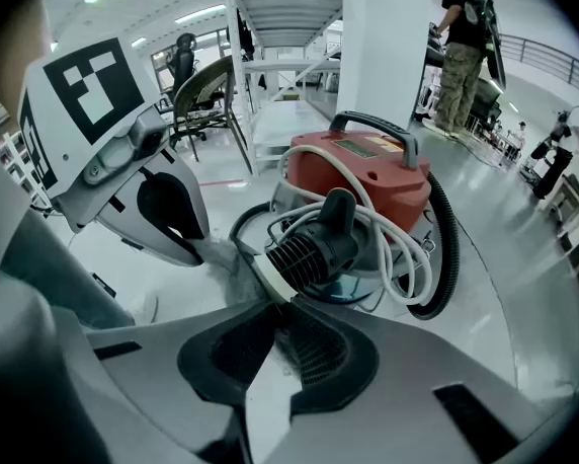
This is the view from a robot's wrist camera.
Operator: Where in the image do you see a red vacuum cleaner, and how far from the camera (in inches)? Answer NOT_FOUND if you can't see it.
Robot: (365,170), 6 in
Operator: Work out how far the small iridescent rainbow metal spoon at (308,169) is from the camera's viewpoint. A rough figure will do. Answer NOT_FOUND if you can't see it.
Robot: NOT_FOUND
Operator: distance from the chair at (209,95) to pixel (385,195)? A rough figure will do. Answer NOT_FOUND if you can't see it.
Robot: They're about 49 in apart.
